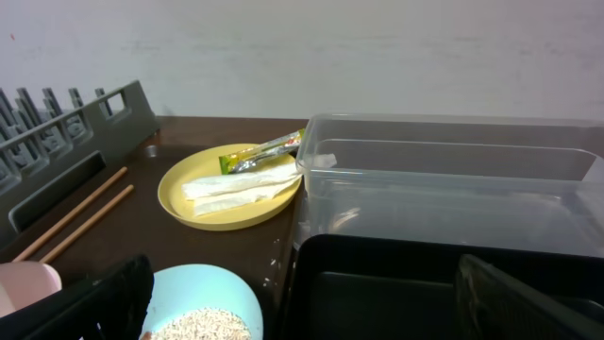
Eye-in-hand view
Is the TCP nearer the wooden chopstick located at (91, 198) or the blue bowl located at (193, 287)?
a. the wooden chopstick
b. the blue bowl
b.
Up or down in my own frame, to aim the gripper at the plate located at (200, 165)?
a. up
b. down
b.
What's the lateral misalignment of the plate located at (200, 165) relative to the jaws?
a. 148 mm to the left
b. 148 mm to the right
a.
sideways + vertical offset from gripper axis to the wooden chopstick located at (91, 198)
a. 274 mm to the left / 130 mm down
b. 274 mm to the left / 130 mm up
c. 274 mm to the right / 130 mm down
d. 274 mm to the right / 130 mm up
a.
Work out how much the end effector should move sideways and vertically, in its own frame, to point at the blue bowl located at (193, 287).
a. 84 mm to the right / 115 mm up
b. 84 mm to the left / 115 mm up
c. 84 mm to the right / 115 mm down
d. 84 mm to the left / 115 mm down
d.
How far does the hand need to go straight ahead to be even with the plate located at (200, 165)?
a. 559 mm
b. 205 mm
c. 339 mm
c.
